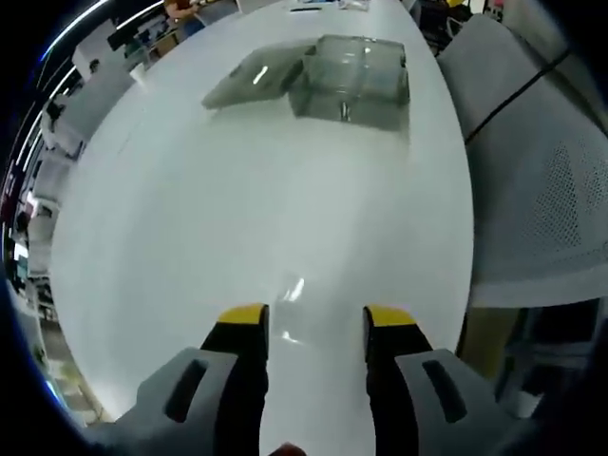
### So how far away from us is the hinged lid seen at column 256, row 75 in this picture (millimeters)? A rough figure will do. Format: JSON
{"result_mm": 216}

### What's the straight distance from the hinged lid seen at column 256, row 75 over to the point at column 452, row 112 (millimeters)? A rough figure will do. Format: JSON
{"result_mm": 267}

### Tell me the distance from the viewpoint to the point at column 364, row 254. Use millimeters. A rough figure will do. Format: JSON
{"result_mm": 145}

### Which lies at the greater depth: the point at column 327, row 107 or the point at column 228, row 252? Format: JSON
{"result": "point at column 327, row 107"}

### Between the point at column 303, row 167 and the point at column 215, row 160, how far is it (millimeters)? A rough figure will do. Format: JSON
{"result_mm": 100}

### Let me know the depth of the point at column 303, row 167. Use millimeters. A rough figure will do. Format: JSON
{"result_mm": 175}

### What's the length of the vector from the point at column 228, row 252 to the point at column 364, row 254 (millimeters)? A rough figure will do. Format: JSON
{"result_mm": 109}

